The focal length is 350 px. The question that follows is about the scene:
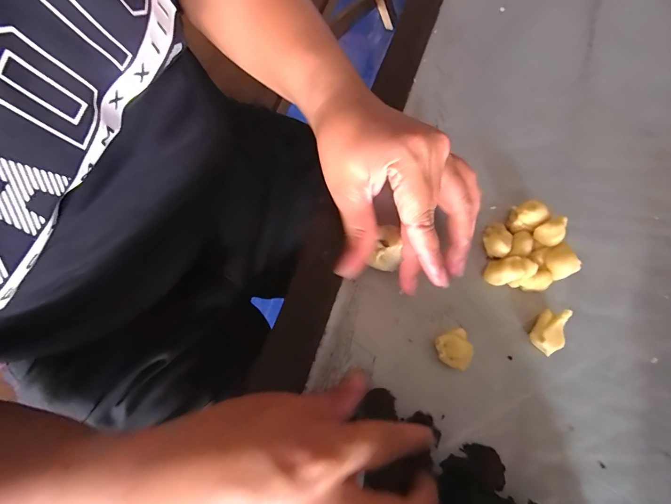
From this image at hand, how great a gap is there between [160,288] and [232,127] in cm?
19.6

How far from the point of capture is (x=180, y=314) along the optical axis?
381 mm

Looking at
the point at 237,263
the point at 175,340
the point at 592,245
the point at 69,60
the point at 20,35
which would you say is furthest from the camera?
the point at 237,263

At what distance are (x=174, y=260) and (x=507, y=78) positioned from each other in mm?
395

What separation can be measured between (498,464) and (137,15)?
1.186 feet

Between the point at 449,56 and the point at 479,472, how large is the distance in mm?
356

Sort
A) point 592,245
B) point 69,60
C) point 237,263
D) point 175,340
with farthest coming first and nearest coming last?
point 237,263 > point 175,340 > point 592,245 > point 69,60

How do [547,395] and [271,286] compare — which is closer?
[547,395]

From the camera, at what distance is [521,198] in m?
0.298

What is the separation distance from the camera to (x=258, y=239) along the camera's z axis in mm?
422

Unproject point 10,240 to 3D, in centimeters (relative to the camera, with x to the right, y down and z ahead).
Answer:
(-18.0, -0.6, 19.4)

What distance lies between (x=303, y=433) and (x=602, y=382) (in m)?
0.220

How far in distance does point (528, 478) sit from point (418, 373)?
97 millimetres

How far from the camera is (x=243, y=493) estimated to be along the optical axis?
6.63 inches

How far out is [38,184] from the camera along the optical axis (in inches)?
7.63

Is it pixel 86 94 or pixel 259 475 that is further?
pixel 86 94

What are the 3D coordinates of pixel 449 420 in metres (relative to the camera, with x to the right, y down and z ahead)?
(0.080, 0.118, 0.245)

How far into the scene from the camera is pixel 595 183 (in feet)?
0.998

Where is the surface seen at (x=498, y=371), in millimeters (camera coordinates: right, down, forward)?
(120, 88, 257)

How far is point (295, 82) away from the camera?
0.266m

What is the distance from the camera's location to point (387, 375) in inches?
9.95

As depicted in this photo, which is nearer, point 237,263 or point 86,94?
point 86,94

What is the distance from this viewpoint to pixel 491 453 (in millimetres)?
233
